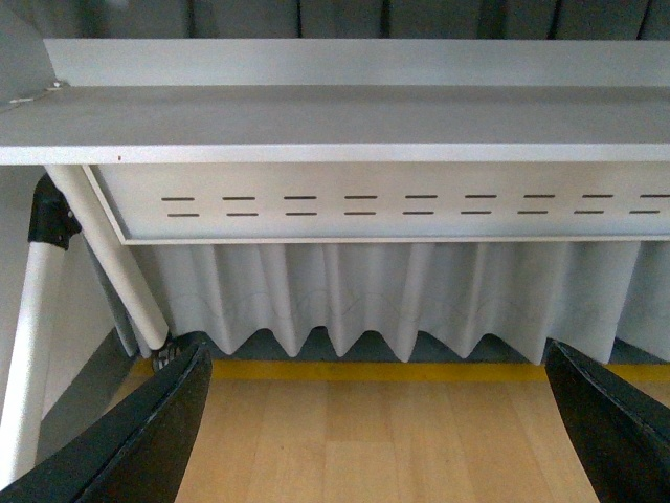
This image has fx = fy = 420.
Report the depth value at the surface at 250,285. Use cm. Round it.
Depth: 80cm.

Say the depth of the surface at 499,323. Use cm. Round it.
Approximately 82cm.

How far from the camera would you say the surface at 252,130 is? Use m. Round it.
It's 0.45m away.

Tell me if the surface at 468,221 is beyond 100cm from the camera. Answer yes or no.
no

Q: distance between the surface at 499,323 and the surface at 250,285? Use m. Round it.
It's about 0.49m.

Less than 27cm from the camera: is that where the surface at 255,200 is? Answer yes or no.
no

